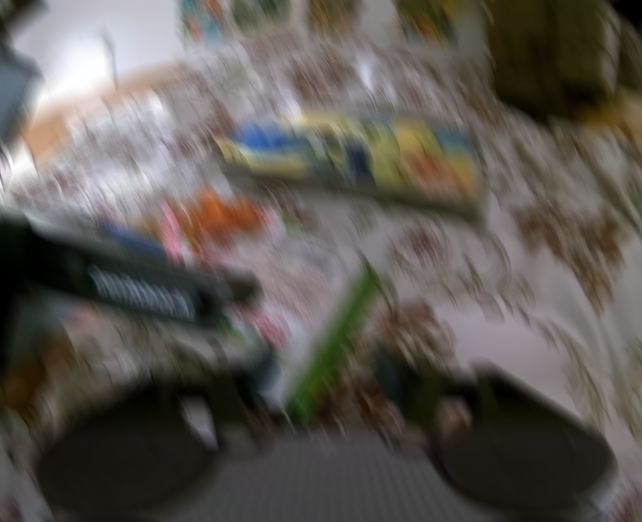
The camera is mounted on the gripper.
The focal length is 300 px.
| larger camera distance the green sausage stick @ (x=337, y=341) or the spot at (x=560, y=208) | the spot at (x=560, y=208) |
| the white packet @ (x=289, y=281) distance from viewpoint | 229 millimeters |
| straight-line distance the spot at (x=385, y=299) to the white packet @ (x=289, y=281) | 74 millimeters |
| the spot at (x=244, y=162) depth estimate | 363 millimeters |
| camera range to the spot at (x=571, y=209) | 279 millimeters |
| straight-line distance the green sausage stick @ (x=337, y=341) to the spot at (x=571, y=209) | 348 millimeters |
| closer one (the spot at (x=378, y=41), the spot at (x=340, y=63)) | the spot at (x=340, y=63) |
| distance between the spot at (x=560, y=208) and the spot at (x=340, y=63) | 539 millimeters |
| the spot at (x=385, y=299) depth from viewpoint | 210 millimeters |
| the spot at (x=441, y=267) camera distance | 239 millimeters |
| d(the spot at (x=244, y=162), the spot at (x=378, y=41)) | 838 millimeters |
